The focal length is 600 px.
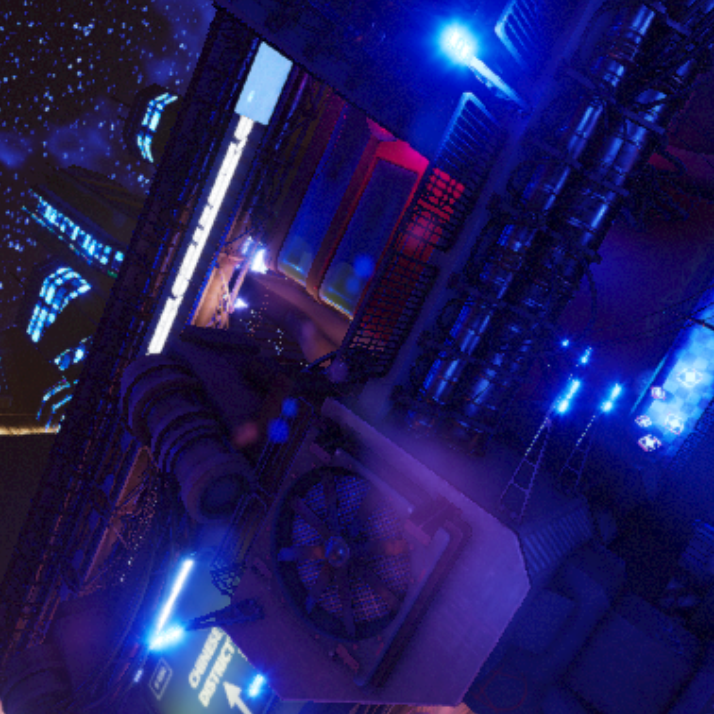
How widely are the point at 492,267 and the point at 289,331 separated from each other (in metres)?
42.4

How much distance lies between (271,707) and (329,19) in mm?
22030

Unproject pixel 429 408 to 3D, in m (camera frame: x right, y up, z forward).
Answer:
(1.72, -1.25, 14.77)

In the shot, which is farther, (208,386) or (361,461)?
(208,386)

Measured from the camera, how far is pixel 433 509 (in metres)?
13.3

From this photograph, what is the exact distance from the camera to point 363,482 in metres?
13.9

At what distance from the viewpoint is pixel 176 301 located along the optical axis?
4695 cm

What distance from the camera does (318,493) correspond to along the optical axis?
14.6m

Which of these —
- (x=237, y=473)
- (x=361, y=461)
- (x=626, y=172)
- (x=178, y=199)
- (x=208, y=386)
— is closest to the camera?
(x=361, y=461)

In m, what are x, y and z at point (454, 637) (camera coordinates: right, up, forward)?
(2.02, -5.91, 13.01)

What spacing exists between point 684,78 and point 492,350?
7474 millimetres

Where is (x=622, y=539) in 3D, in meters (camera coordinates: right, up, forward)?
(9.88, -6.82, 23.44)

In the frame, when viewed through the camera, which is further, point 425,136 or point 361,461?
point 425,136

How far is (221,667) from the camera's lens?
73.6ft

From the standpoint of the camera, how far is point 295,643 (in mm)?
15245

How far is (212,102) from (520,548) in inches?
1725

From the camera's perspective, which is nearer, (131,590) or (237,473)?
(237,473)

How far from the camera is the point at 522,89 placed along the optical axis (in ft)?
44.0

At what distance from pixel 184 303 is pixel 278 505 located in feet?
114

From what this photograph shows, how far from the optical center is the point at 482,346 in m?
15.4

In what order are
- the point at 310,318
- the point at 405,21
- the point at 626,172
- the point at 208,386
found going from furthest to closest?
the point at 310,318 > the point at 208,386 > the point at 405,21 > the point at 626,172

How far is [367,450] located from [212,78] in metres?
40.6

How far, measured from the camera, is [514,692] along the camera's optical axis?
56.7ft
